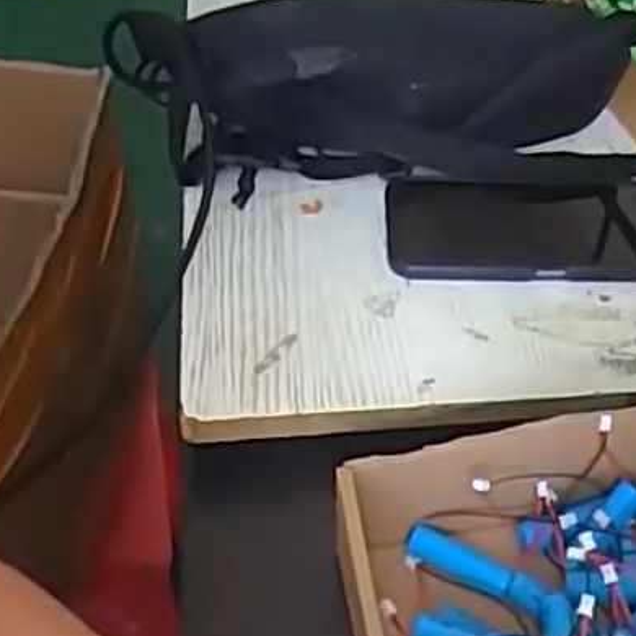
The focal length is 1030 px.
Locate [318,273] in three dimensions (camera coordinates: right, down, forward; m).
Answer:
(0.001, -0.025, 0.581)

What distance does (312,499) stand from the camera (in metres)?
0.531

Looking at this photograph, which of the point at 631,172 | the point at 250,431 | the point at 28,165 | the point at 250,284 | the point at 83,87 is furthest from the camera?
the point at 28,165

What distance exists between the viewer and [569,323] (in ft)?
1.817

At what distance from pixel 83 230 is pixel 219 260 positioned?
0.382 ft

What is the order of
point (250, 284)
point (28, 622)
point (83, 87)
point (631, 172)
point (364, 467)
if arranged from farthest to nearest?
point (83, 87)
point (631, 172)
point (250, 284)
point (364, 467)
point (28, 622)

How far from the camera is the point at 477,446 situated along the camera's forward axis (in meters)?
0.462

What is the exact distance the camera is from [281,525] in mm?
536

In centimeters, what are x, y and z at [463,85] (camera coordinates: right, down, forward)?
(9.1, -14.5, 63.3)

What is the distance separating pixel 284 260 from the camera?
0.587 metres

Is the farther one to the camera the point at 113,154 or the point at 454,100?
the point at 113,154

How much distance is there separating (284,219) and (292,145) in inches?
2.27

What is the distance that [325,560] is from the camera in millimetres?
533

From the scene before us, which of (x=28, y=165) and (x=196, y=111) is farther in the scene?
(x=28, y=165)

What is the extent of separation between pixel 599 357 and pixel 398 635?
18.2 centimetres

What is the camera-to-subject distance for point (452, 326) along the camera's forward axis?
54.7cm

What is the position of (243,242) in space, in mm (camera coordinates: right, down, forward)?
(-42, -44, 598)

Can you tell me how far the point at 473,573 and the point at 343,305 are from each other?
159 millimetres

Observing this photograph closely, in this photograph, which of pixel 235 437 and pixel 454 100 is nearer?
pixel 235 437

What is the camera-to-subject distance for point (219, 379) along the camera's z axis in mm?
517

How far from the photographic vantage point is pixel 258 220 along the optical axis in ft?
2.018

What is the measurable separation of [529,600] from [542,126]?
0.306 metres

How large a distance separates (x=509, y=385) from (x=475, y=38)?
27.5 centimetres
